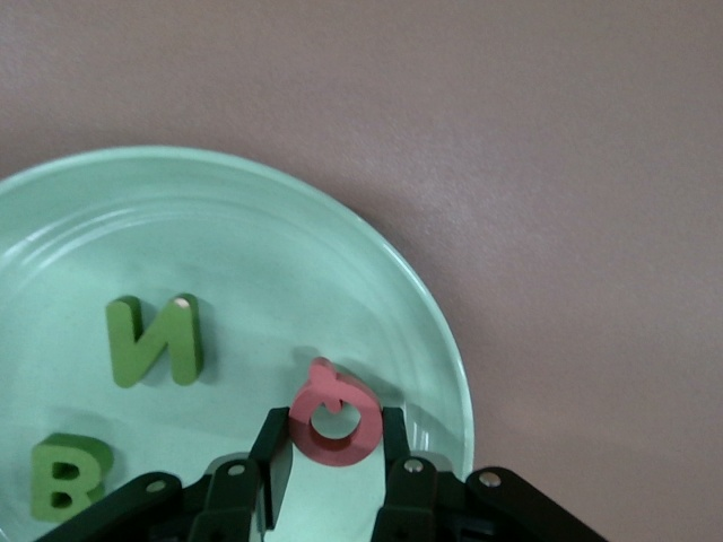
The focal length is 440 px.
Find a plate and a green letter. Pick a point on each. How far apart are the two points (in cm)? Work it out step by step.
Plate: pixel (295, 281), depth ≈ 15.5 cm
Green letter: pixel (71, 463), depth ≈ 15.5 cm
Offset in the image plane ≈ 10.4 cm
Depth offset = 15.5 - 15.5 = 0.0 cm
Straight-line distance = √(offset in the image plane² + depth offset²) = √(10.4² + 0.0²) = 10.4 cm
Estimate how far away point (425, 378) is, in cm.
15.7
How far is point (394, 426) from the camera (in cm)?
14.1
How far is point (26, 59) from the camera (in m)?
0.144
